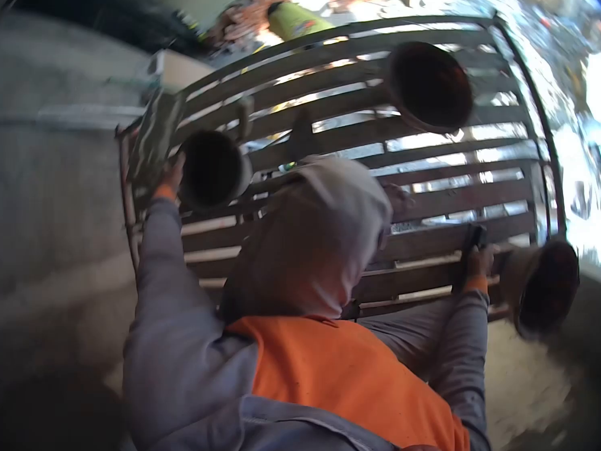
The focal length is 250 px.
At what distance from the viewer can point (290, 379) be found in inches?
6.98

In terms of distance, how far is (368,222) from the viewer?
0.747ft

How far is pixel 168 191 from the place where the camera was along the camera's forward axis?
489mm

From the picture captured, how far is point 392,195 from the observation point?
64.2cm

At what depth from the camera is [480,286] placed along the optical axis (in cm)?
42.1

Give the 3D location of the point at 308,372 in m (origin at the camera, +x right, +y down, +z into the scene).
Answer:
(0.008, 0.128, 0.188)

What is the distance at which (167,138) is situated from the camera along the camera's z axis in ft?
2.65

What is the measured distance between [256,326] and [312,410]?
0.11 meters

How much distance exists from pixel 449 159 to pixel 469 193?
0.11 meters

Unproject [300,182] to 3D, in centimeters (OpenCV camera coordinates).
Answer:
(0.0, -4.2, 24.3)

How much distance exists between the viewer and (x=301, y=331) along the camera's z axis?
0.24 meters

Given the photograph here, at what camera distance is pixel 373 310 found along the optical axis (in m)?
0.68

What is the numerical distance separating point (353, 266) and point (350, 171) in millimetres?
96

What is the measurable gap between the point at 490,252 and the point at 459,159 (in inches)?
10.69

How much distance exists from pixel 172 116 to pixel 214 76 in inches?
8.89

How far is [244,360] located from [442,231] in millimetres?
618

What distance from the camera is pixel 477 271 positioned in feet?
1.48

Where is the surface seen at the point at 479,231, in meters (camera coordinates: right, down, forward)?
(0.489, 0.016, 0.548)
